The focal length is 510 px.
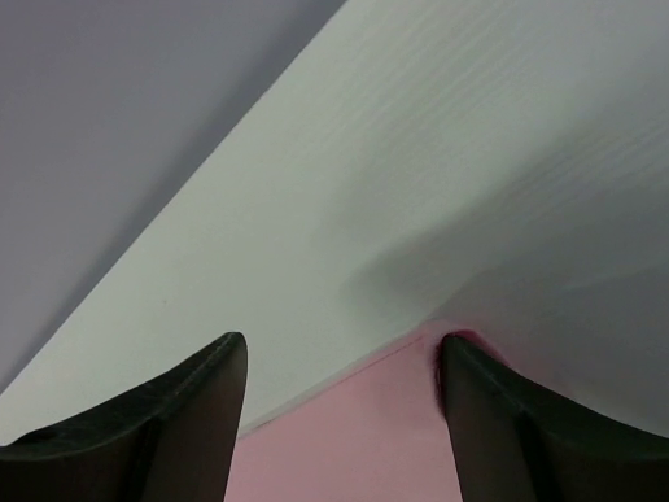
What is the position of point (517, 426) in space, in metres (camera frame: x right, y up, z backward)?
(0.029, -0.028, -0.080)

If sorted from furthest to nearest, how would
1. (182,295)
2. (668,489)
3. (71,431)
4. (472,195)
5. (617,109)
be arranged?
(182,295)
(472,195)
(617,109)
(71,431)
(668,489)

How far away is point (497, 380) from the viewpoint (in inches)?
3.93

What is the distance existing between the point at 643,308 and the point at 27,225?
239mm

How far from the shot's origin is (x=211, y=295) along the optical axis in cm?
22.9

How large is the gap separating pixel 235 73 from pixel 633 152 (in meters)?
0.134

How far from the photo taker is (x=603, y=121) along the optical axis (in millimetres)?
126

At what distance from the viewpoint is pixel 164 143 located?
21.1 centimetres

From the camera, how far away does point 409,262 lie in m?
0.165

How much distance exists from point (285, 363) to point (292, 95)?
10.4 cm

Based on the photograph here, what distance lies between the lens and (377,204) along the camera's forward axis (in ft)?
0.557

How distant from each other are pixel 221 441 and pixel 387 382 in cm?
7.1

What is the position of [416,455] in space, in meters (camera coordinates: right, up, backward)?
(0.029, -0.071, -0.173)

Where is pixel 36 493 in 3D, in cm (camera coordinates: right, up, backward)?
(-3.1, -2.5, -5.2)

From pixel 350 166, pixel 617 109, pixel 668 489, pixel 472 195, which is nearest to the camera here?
pixel 668 489

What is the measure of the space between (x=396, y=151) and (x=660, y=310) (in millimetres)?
86

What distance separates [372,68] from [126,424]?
12.8 centimetres

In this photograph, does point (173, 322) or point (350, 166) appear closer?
point (350, 166)

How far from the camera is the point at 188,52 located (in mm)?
172

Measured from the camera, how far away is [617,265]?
128 millimetres

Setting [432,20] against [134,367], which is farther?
[134,367]

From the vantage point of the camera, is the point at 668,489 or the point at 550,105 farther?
the point at 550,105

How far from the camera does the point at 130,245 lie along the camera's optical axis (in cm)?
26.5
